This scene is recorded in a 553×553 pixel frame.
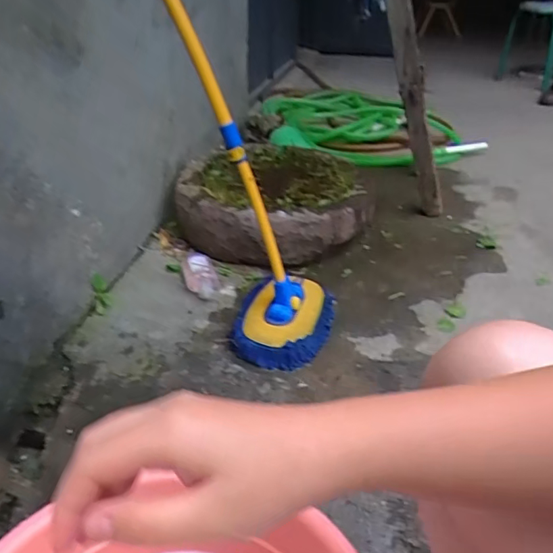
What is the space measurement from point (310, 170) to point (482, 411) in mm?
1210

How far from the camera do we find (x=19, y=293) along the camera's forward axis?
85.7 centimetres

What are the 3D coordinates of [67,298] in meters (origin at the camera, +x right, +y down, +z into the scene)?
(-0.401, 0.042, 0.993)

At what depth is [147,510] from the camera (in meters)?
0.223

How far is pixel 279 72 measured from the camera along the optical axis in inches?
93.87

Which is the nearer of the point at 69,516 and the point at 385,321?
the point at 69,516

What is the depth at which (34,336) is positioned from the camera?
0.911 metres

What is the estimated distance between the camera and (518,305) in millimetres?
1148

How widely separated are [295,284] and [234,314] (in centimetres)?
14.7

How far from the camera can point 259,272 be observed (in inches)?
48.33

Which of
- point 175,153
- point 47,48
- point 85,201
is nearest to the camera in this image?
point 47,48

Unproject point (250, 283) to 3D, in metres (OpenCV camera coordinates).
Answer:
(-0.060, 0.016, 1.199)

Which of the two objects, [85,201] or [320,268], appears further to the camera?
[320,268]

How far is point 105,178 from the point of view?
1.086 m

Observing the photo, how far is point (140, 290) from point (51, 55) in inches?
19.87

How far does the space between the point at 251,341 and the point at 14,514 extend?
48.9 cm

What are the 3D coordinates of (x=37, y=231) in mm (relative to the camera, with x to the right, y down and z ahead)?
(-406, -76, 881)

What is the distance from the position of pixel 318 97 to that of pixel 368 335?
1.457m

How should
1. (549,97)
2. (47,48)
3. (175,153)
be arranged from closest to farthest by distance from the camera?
(47,48) → (175,153) → (549,97)

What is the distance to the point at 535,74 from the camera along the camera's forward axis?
2389mm

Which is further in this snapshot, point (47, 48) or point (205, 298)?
point (205, 298)

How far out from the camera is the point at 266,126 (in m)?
1.807

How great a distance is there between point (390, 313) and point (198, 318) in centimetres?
41.1
